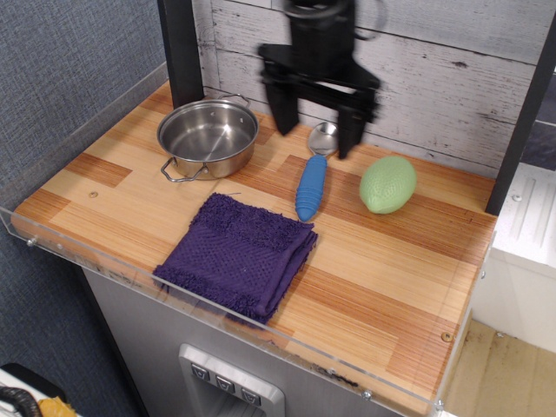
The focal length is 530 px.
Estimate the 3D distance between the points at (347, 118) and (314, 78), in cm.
3.6
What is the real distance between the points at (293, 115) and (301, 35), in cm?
8.8
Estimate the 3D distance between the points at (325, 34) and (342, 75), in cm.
3.2
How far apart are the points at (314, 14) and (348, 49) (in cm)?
5.4
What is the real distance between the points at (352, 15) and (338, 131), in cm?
8.0
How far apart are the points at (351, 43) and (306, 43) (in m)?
0.04
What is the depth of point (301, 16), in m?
0.33
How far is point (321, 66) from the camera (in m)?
0.36
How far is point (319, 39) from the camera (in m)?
0.35
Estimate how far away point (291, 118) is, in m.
0.43
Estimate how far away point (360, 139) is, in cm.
40.9
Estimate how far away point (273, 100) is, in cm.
40.7
